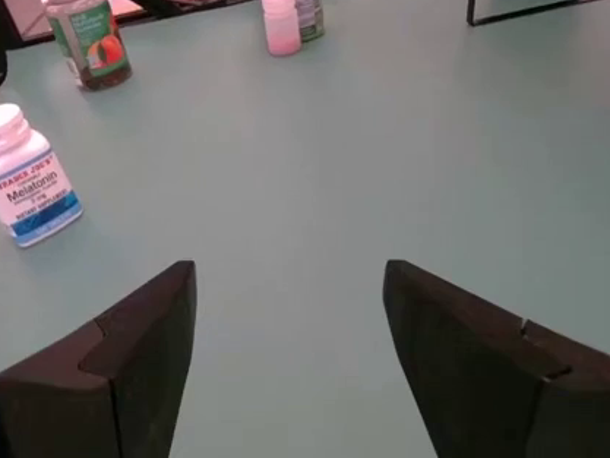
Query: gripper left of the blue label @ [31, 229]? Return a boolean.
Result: false
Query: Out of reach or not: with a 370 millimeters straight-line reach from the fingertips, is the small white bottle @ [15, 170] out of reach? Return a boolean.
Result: false
